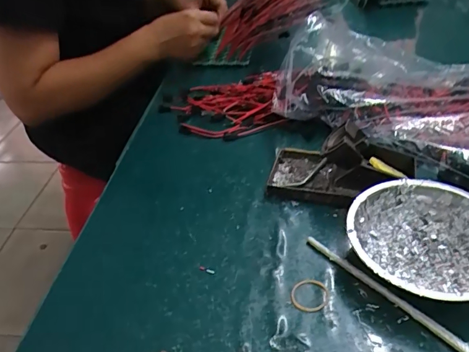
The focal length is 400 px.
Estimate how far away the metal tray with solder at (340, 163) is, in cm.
41.6
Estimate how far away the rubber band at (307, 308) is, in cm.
33.0
